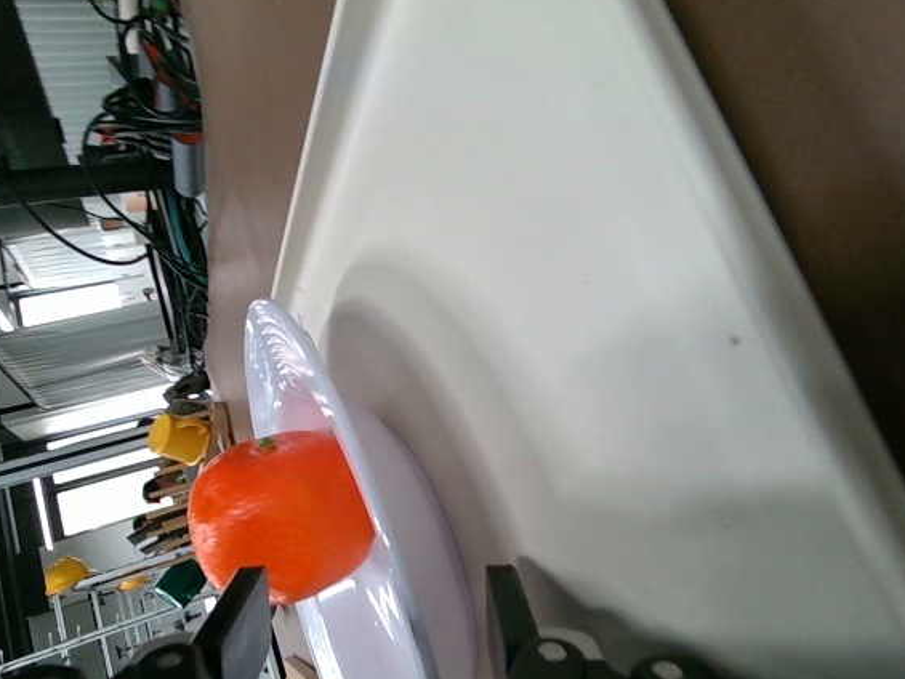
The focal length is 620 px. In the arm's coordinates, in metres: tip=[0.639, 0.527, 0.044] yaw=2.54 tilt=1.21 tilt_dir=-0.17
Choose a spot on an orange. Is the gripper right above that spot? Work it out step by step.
Orange: pixel (276, 503)
Where the gripper would land: (492, 551)
Offset right in the picture: about -0.063 m
Offset up in the picture: about -0.016 m (measured parallel to the ground, though from here the point appears above the landing spot)
Picture right, in the arm's axes = (cos(yaw), sin(yaw)) = (cos(2.54), sin(2.54)) = (-0.824, 0.566)
Picture up, in the arm's axes = (-sin(yaw), cos(yaw)) = (-0.566, -0.824)
Move = offset right * picture right + offset up * picture up = -0.063 * (-0.824, 0.566) + (-0.016) * (-0.566, -0.824) = (0.061, -0.022) m
Goal = tip + move = (0.639, 0.527) + (0.061, -0.022) = (0.700, 0.505) m
Length of the move = sqrt(0.061^2 + (-0.022)^2) = 0.065 m
Lined up (within 0.02 m)? 0.065 >= 0.02, so no
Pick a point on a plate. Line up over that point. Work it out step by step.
Plate: pixel (390, 631)
Where the gripper would land: (492, 551)
Offset right in the picture: about -0.050 m
Offset up in the picture: about -0.089 m
Picture right, in the arm's axes = (cos(yaw), sin(yaw)) = (cos(2.54), sin(2.54)) = (-0.824, 0.566)
Picture up, in the arm's axes = (-sin(yaw), cos(yaw)) = (-0.566, -0.824)
Move = offset right * picture right + offset up * picture up = -0.050 * (-0.824, 0.566) + (-0.089) * (-0.566, -0.824) = (0.092, 0.045) m
Goal = tip + move = (0.639, 0.527) + (0.092, 0.045) = (0.731, 0.572) m
Length of the move = sqrt(0.092^2 + 0.045^2) = 0.102 m
Lined up to begin with (within 0.02 m)? 0.102 >= 0.02, so no
